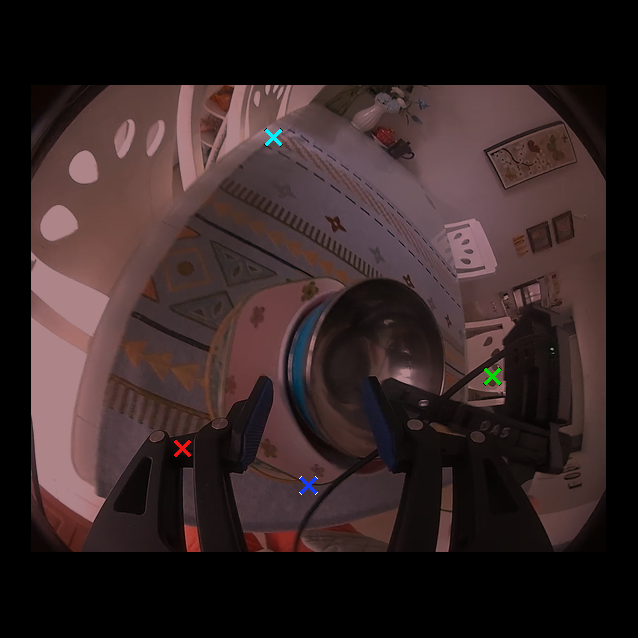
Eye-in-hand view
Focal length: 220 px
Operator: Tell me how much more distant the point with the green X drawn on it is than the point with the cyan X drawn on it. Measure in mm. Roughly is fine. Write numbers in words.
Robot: three hundred sixty millimetres
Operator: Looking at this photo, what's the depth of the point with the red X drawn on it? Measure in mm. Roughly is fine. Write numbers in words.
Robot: sixty-four millimetres
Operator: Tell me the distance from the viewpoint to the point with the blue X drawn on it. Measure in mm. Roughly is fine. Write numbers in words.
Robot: two hundred three millimetres
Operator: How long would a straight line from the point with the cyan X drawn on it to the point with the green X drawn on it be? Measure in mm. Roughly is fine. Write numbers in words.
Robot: one thousand sixty-three millimetres
